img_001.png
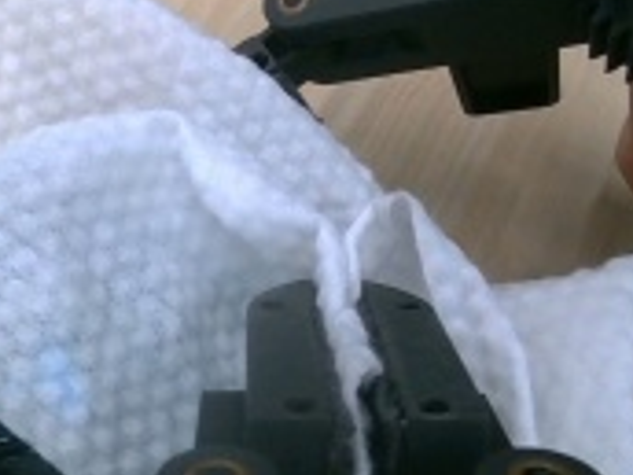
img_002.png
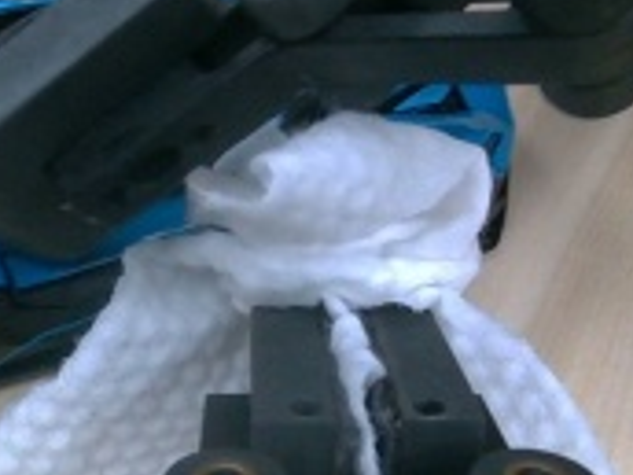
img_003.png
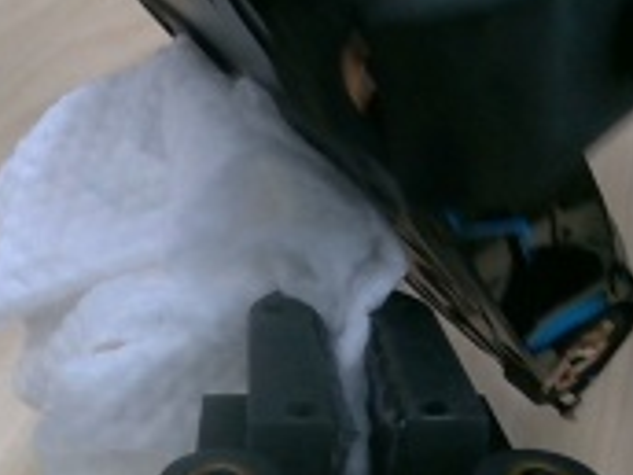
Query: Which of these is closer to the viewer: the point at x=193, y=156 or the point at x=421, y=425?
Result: The point at x=421, y=425 is closest.
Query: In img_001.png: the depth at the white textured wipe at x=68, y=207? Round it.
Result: The white textured wipe at x=68, y=207 sits about 0.09 m away.
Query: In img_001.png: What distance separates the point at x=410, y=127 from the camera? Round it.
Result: 0.19 m.
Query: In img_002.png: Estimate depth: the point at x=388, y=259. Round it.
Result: The depth is 0.09 m.
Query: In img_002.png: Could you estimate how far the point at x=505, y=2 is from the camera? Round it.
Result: 0.07 m, roughly.
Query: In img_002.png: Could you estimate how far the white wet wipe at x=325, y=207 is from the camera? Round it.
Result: 0.08 m.
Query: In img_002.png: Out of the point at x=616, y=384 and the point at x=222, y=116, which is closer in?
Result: Should be the point at x=222, y=116.
